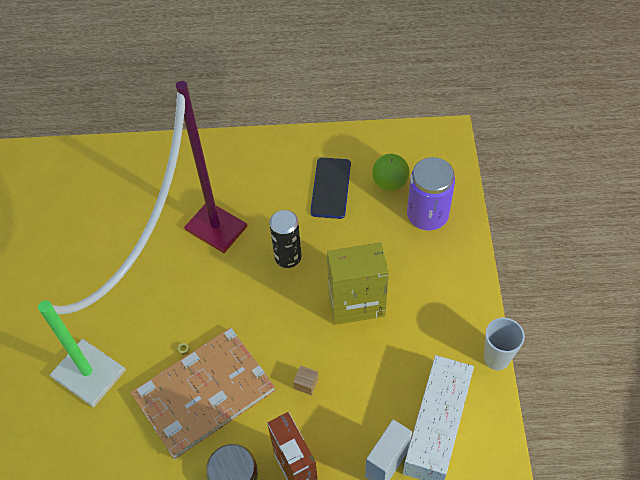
What's the camera's distance to the can at 285,238 in meters?
1.58

How far does the jar at 430,193 sit from the box at 438,420 in meters?
0.42

Say how far the can at 285,238 is from point 63,61. Report lengths in meters.
1.80

how far between point 238,5 and point 190,403
Report lengths in meters.
2.01

Point 536,95 is it farther from camera than the jar at 430,193?
Yes

Guess how far the box at 438,420 is from the lens. Report lengths in meters.
1.44

Distance from camera: which is greater, point 62,45 or point 371,479?
point 62,45

Point 238,5 and point 201,426: which of them is farther from the lens?
point 238,5

